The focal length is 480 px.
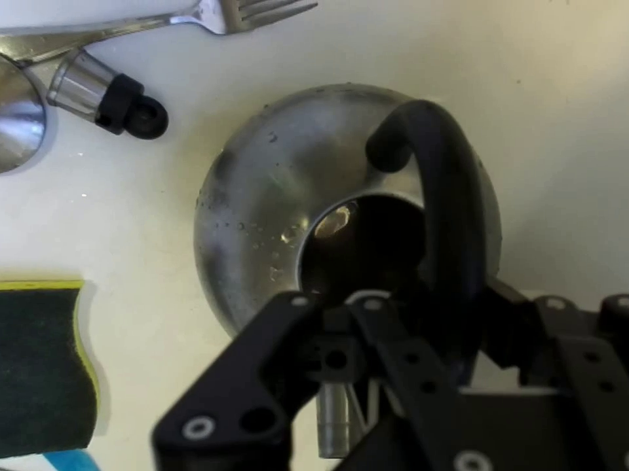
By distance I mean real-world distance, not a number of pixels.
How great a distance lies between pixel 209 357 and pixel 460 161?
280 millimetres

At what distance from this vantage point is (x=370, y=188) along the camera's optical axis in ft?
0.734

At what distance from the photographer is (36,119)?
312 millimetres

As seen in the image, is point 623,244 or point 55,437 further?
point 623,244

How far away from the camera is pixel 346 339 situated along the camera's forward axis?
0.113 meters

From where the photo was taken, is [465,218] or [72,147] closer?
[465,218]

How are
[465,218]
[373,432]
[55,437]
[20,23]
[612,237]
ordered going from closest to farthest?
[373,432] → [465,218] → [20,23] → [55,437] → [612,237]

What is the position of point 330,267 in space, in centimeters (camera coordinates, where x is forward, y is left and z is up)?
(23.7, -0.8, -1.6)

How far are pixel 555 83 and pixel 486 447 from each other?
0.351 metres

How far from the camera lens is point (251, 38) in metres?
0.324

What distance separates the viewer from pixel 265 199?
0.235 meters

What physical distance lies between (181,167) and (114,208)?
52 millimetres

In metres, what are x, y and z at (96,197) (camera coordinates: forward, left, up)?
(0.333, 0.145, 0.026)

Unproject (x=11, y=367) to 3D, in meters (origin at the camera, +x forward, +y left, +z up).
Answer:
(0.322, 0.192, -0.084)

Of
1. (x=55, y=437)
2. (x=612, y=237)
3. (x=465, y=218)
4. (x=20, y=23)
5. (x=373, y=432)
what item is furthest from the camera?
(x=612, y=237)

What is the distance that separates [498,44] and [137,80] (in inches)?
9.96

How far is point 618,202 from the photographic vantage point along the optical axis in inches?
14.04

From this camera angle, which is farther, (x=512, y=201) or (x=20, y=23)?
(x=512, y=201)

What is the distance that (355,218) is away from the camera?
9.43 inches

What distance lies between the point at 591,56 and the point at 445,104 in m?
0.117

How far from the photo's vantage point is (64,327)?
0.328 m

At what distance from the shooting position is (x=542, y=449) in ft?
0.260

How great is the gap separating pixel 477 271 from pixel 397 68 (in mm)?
246
